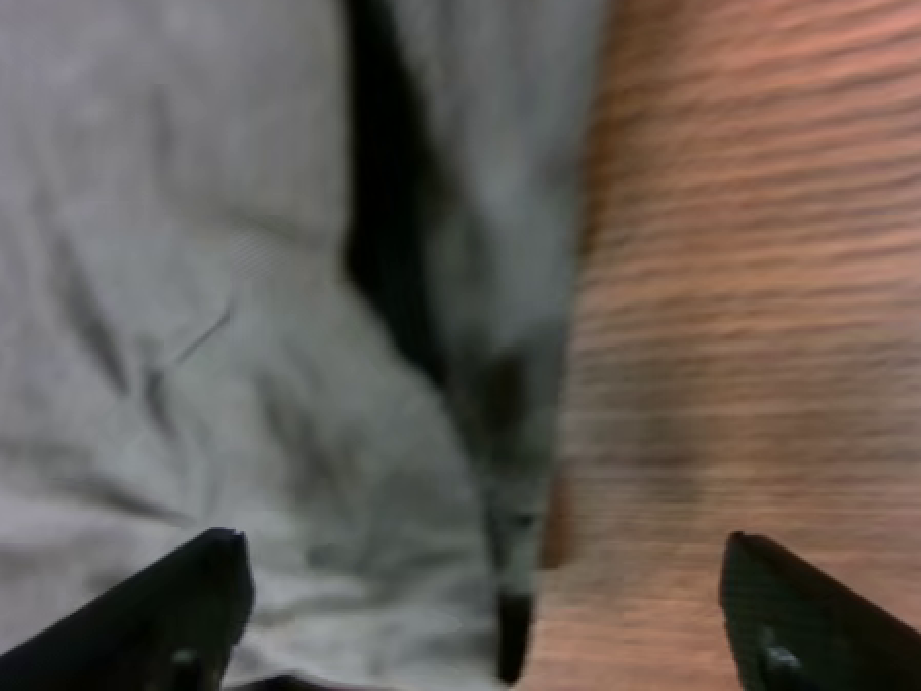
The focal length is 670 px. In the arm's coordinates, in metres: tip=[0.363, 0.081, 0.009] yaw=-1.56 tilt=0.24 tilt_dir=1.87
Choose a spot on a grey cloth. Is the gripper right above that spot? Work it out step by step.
Grey cloth: pixel (126, 380)
Going straight down, the gripper lands at: (510, 478)
Offset right in the image ≈ -0.074 m
Offset up in the image ≈ 0.007 m
Image right, in the arm's axes = (cos(yaw), sin(yaw)) = (cos(-1.56), sin(-1.56)) = (0.011, -1.000)
Image up, in the arm's axes = (-sin(yaw), cos(yaw)) = (1.000, 0.011)
Move = offset right × image right + offset up × image up = -0.074 × (0.011, -1.000) + 0.007 × (1.000, 0.011) = (0.006, 0.074) m
Goal = tip + move = (0.363, 0.081) + (0.006, 0.074) = (0.369, 0.155) m
Distance to move = √(0.006² + 0.074²) = 0.074 m
Lined up (within 0.02 m)? 0.074 ≥ 0.02, so no
